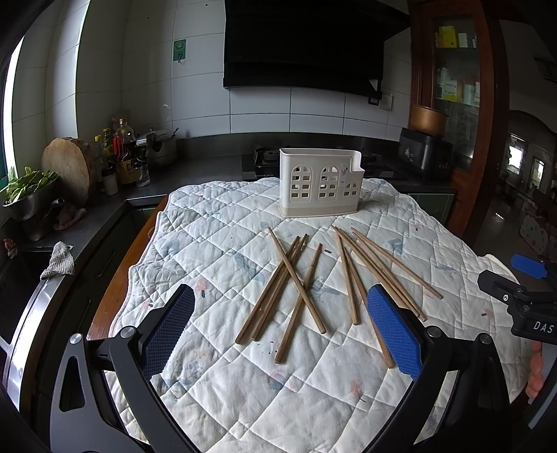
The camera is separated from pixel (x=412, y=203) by 22.3 inches.
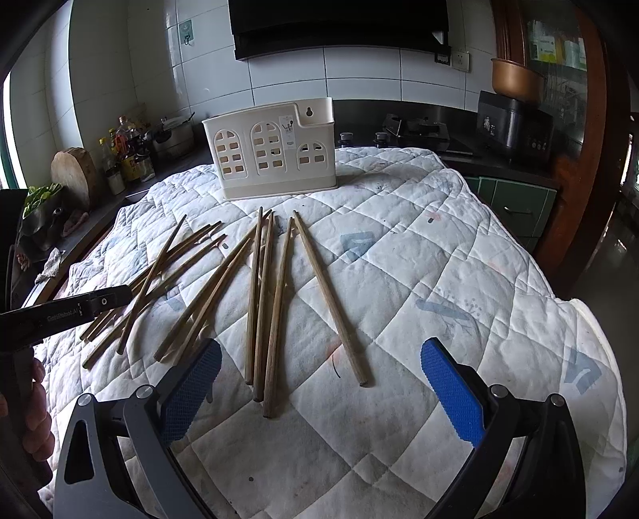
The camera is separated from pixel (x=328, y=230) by 11.3 inches.
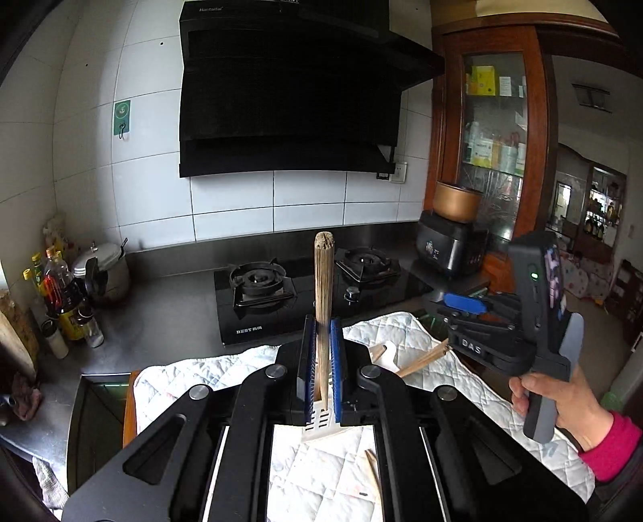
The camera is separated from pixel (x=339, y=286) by 34.5 inches.
